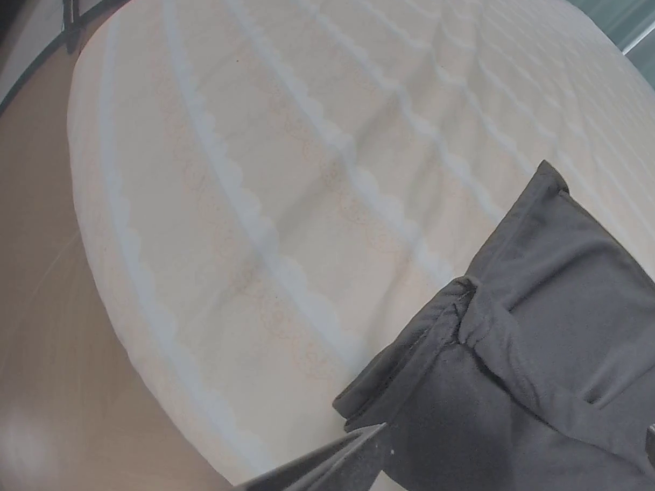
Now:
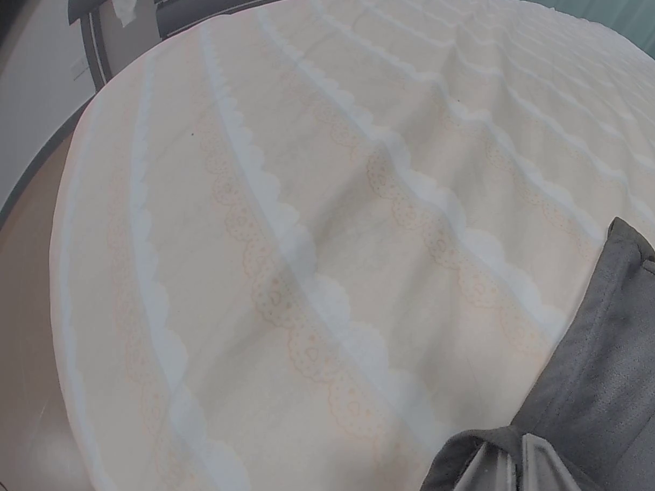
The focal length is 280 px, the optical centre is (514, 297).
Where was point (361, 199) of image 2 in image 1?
[382, 125]
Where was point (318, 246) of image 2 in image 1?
[357, 149]
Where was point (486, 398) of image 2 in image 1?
[457, 244]
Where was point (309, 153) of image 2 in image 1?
[341, 90]
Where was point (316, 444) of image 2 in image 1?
[357, 256]
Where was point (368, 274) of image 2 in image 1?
[389, 169]
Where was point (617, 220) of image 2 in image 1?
[544, 161]
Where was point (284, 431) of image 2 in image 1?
[336, 248]
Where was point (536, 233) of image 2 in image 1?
[490, 163]
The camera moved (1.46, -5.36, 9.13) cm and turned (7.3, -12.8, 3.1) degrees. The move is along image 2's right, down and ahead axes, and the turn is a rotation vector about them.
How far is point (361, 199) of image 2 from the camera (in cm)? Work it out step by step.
Same point in image 1: (382, 125)
Lens distortion: too large to triangulate
Depth by eye ≈ 13.1 cm
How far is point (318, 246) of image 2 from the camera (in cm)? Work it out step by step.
Same point in image 1: (357, 149)
Lens distortion: too large to triangulate
Depth by eye ≈ 11.3 cm
